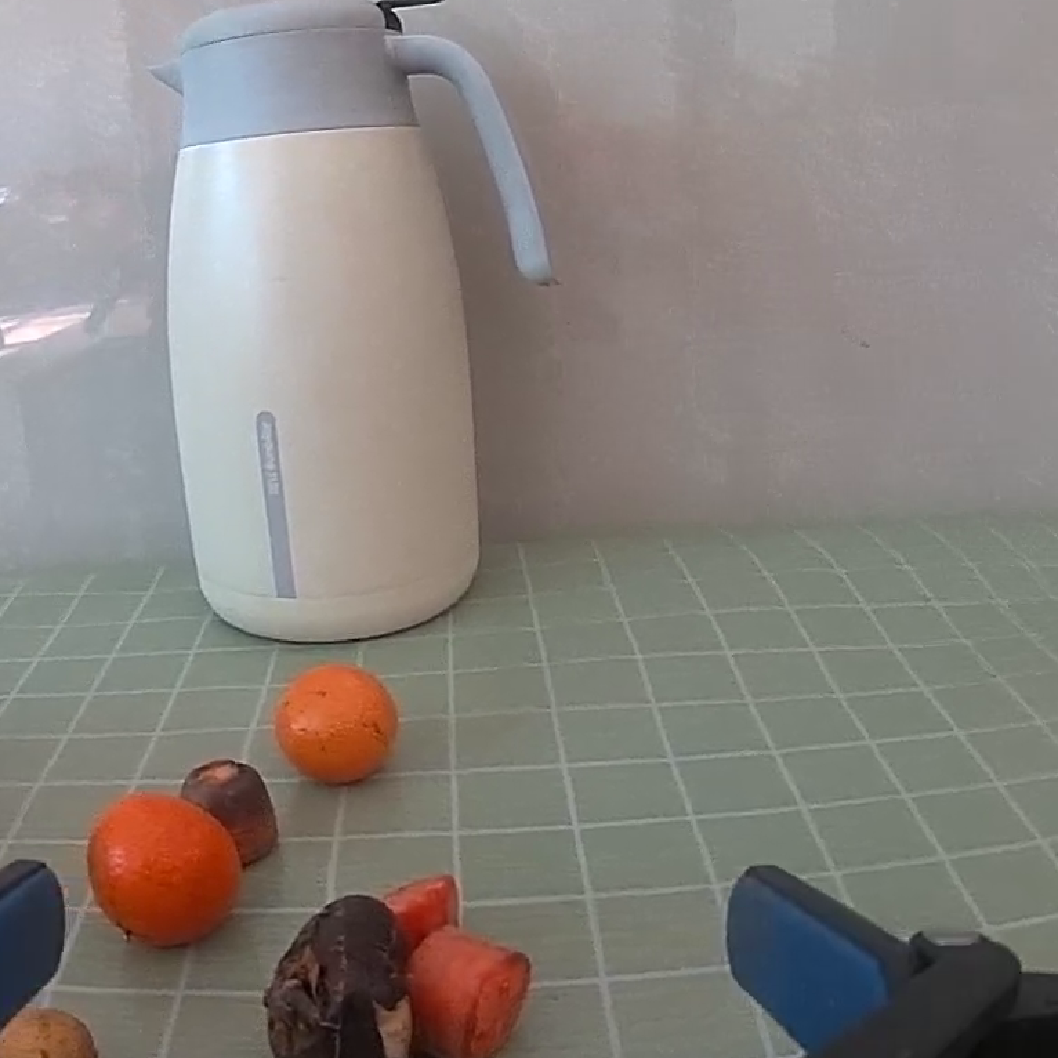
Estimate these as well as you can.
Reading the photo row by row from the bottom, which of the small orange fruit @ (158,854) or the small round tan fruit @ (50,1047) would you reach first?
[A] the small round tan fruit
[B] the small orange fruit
A
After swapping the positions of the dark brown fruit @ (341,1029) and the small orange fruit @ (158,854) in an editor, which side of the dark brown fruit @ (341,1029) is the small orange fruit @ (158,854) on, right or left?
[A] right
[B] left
A
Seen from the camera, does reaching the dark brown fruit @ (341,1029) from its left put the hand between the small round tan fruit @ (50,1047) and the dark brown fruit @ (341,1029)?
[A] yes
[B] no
A
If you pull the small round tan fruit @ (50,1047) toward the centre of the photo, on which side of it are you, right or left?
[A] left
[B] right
B
